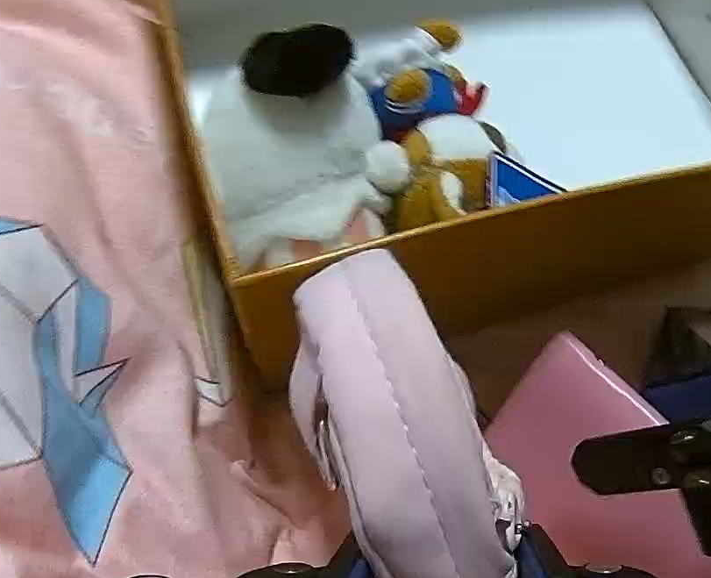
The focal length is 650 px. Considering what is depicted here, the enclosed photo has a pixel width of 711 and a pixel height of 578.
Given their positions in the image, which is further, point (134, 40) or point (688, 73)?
point (688, 73)

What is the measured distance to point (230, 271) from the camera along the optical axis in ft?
0.547

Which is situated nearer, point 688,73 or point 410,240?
point 410,240

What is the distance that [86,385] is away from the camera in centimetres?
19.3

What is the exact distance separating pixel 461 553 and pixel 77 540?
4.76 inches

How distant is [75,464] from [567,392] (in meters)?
0.158

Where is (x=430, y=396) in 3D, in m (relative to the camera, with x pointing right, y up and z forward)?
(0.014, -0.020, 0.120)

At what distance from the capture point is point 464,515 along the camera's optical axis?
0.377 feet

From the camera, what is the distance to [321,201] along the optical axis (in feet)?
0.747

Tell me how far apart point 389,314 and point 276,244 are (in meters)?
0.108

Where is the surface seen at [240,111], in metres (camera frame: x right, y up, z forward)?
(-0.041, 0.062, 0.219)

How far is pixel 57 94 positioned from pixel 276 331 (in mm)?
132

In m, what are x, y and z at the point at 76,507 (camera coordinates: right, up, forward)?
(-0.086, -0.061, 0.175)

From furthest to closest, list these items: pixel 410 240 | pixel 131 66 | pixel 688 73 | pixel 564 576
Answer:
1. pixel 688 73
2. pixel 131 66
3. pixel 410 240
4. pixel 564 576

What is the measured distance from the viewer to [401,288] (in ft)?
0.428

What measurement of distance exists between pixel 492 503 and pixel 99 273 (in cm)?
14.9

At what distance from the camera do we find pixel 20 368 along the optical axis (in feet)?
0.561

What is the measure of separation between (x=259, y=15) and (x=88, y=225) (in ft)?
0.626

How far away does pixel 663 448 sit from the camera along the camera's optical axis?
0.153 metres

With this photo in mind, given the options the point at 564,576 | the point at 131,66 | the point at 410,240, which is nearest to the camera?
the point at 564,576

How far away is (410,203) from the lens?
0.243 meters

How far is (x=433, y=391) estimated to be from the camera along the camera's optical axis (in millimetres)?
120

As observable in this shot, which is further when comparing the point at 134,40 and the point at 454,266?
the point at 134,40
